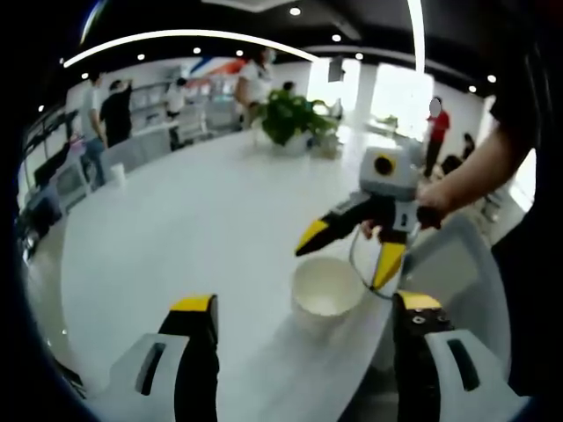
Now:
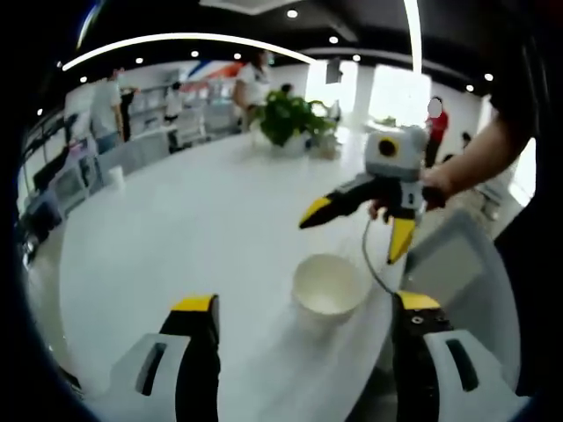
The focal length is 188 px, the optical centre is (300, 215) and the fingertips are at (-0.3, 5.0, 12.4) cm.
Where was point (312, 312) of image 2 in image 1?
[310, 314]
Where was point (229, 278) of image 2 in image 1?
[229, 277]
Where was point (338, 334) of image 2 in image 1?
[335, 334]
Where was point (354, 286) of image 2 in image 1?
[353, 287]
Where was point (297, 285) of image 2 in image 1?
[296, 287]
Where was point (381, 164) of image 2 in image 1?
[377, 183]
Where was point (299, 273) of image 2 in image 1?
[298, 275]
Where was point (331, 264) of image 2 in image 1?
[330, 266]
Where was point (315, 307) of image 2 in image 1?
[313, 308]
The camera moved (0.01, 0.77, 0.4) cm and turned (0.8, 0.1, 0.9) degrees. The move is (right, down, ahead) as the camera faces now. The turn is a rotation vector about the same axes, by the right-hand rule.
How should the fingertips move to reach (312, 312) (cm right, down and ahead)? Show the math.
Match in image 1: (310, 314)
Lens distortion: small
Without the rotation = (310, 314) rotated by (-0.8, -0.1, -0.9) degrees = (311, 317)
Disparity in y = 317 − 312 = 5 px, too small to triangulate
Depth by eye ≈ 15.8 cm
Right of the camera ≈ 1.1 cm
Down from the camera ≈ 9.0 cm
Offset = (right, down, depth) − fingertips = (1.1, 9.0, 15.8) − (-0.3, 5.0, 12.4) = (1.4, 4.0, 3.4) cm
Would the fingertips close on that exact spot? no
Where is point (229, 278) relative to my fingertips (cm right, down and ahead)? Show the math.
Match in image 1: (229, 277)
Lens distortion: small
Without the rotation = (229, 277) rotated by (-0.8, -0.1, -0.9) degrees = (229, 281)
Disparity in y = 281 − 278 = 3 px, too small to triangulate
Depth by eye ≈ 29.2 cm
Right of the camera ≈ -12.2 cm
Down from the camera ≈ 10.7 cm
Offset = (right, down, depth) − fingertips = (-12.2, 10.7, 29.2) − (-0.3, 5.0, 12.4) = (-11.9, 5.7, 16.8) cm
Would the fingertips close on that exact spot? no
